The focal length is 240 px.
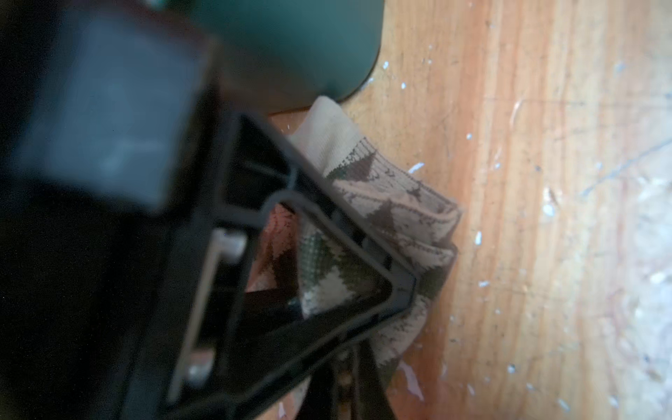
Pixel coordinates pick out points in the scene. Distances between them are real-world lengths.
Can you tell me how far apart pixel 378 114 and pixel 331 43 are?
1.43 inches

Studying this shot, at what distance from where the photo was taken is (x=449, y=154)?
95mm

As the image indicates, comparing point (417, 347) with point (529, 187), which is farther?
point (417, 347)

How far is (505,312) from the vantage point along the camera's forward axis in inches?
3.24

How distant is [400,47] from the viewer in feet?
0.357

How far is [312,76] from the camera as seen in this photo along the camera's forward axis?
104mm

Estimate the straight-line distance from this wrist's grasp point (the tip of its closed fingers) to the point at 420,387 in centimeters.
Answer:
4.0

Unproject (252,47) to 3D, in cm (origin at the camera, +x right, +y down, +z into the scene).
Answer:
(-3.2, -5.3, 8.5)

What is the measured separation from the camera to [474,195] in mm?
89

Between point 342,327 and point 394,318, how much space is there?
0.87 inches

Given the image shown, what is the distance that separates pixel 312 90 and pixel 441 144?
65 millimetres

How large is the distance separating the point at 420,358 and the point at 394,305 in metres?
0.038

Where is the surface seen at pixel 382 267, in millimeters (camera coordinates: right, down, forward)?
(13, 19, 72)

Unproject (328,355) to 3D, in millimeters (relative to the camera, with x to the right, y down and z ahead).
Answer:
(-4, 38, 63)

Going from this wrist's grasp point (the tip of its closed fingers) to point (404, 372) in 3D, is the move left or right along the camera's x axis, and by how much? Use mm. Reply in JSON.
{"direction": "right", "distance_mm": 28}

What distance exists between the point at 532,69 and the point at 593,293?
69 mm

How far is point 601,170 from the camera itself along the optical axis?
2.75 inches

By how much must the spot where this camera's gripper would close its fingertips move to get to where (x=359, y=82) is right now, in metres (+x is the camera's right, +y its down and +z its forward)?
(0.010, -0.106, 0.021)

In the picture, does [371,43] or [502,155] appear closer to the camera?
[502,155]

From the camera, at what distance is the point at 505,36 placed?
3.34 inches

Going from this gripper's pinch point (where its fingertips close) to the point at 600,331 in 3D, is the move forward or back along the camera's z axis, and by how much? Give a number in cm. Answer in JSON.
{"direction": "back", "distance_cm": 2.5}

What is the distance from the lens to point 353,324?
7.2 centimetres

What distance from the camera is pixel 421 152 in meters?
0.102
